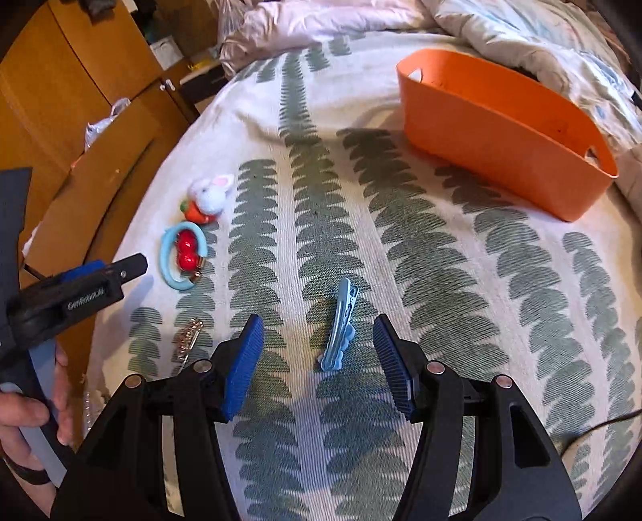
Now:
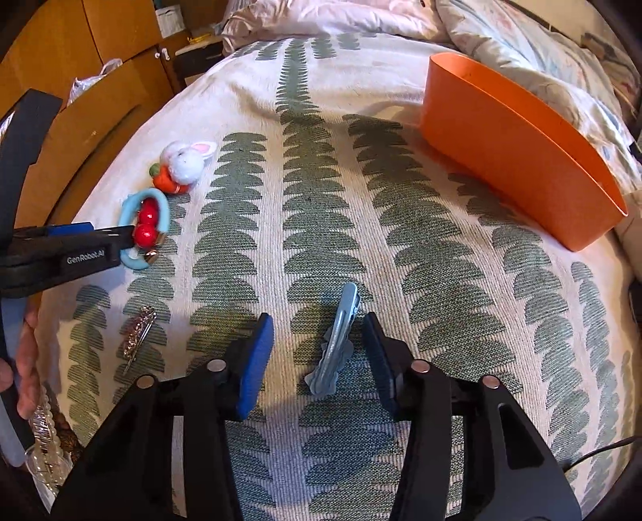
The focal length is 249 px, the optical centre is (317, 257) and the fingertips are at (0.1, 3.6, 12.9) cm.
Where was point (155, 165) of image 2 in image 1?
[184, 202]
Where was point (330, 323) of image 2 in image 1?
[335, 312]
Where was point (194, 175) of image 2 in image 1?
[219, 206]
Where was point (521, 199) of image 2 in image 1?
[504, 181]
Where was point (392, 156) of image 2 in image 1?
[383, 162]
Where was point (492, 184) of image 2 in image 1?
[475, 171]
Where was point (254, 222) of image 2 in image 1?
[272, 239]
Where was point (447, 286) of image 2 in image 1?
[432, 272]
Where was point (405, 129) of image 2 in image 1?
[393, 134]
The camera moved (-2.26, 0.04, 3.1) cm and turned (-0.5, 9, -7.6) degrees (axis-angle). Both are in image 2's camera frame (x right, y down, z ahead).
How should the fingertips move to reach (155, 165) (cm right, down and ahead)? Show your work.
Match in image 1: (184, 202)
Lens distortion: too large to triangulate
Depth by eye ~ 15.9 cm
Right of the camera ~ -13.0 cm
Down from the camera ~ -7.4 cm
Offset = (right, down, depth) - fingertips = (-13.0, -7.4, 15.9) - (0.1, 3.6, 12.9) = (-13.1, -11.0, 3.0) cm
Is that point where the fingertips would close? no
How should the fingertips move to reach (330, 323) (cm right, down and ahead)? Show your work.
Match in image 1: (335, 312)
Lens distortion: small
Without the rotation = (335, 312) rotated by (0.5, -9, 7.6) degrees = (289, 309)
Parallax in x = 289 - 330 = -41 px
Pixels from centre = 289 - 317 = -28 px
Depth = (focal length * move right - pixels from centre * move ahead) / parallax = (249 * (-2.26) - (-28) * 3.1) / (-41) = (-562.74 - (-86.8)) / (-41) = -475.94 / (-41) = 11.6 cm
Right of the camera = (x - centre x) * depth / focal length = (330 - 317) * 11.6 / 249 = 0.6 cm
Down from the camera = (y - centre y) * depth / focal length = (323 - 257) * 11.6 / 249 = 3.1 cm
Offset = (right, down, depth) - fingertips = (0.6, 3.1, 11.6) - (0.1, 3.6, 12.9) = (0.5, -0.5, -1.3) cm
Is that point where the fingertips would close? yes
